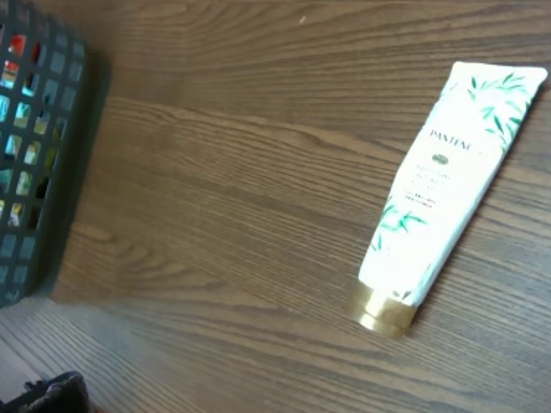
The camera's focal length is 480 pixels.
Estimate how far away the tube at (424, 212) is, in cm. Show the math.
Real size ≈ 21.4 cm
Edges: (364, 326), (502, 67)
Size in pixels = √((502 − 364)² + (326 − 67)²) = 293 px
Depth = focal length × real size / size in pixels = 480 × 21.4 / 293 = 35.1 cm
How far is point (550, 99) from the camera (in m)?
0.337
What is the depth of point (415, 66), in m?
0.395
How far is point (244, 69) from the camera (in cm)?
49.3
